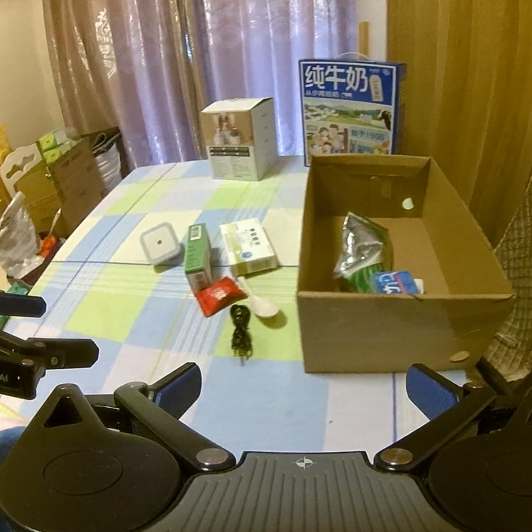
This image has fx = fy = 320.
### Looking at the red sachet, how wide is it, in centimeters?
3.9

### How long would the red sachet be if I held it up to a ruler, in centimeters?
6.2

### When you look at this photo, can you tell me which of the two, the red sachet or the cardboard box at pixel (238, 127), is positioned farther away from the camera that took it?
cardboard box

